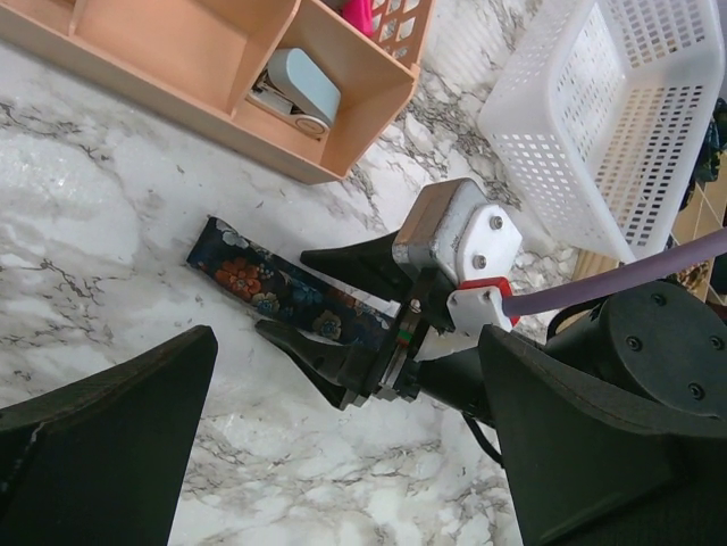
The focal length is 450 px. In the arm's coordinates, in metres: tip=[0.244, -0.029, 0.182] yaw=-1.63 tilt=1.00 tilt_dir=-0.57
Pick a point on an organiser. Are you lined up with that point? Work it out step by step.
Organiser: at (187, 59)
Where the gripper would land, going straight down: (193, 297)
Error right in the picture ≈ -0.010 m
Error up in the picture ≈ 0.136 m
Picture right, in the arm's axes = (cos(yaw), sin(yaw)) = (cos(-1.63), sin(-1.63)) = (-0.059, -0.998)
Picture up, in the arm's axes = (-sin(yaw), cos(yaw)) = (0.998, -0.059)
Move = error right × picture right + error up × picture up = -0.010 × (-0.059, -0.998) + 0.136 × (0.998, -0.059) = (0.136, 0.002) m
New position = tip + move = (0.244, -0.029) + (0.136, 0.002) = (0.380, -0.027) m
Distance to move = √(0.136² + 0.002²) = 0.136 m
Lined up (within 0.02 m)? 0.136 ≥ 0.02, so no
